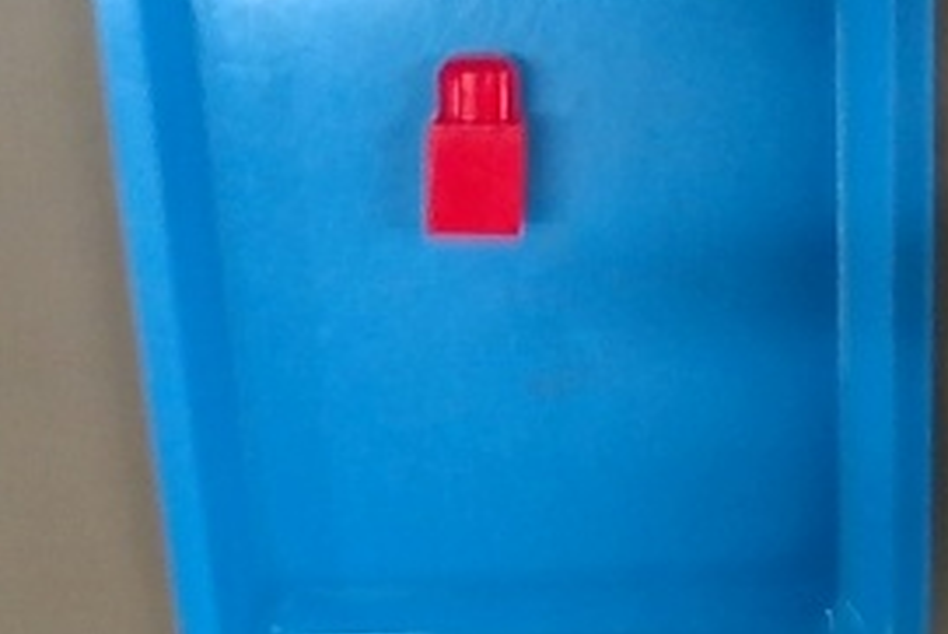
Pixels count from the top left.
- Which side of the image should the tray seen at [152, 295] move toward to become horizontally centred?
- Right.
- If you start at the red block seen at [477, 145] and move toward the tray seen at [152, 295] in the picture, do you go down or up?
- Down.
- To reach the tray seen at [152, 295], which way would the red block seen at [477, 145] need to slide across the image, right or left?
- Left.
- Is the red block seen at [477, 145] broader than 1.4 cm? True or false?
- True.
